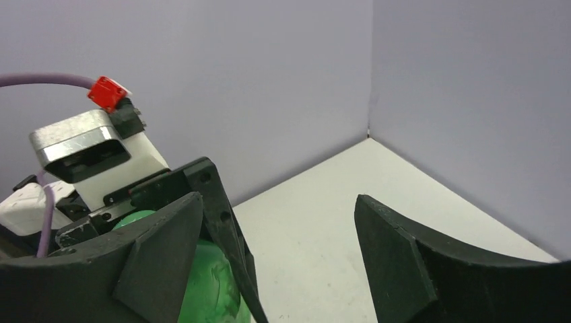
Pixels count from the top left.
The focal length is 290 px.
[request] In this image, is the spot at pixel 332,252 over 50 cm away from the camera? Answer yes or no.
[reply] Yes.
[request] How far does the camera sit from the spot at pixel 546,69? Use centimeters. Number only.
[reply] 52.3
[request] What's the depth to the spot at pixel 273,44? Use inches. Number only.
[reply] 27.9
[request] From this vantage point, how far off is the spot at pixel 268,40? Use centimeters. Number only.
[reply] 69.7
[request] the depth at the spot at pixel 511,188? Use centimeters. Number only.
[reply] 67.8
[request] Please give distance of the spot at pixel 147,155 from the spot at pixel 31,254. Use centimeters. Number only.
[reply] 39.2
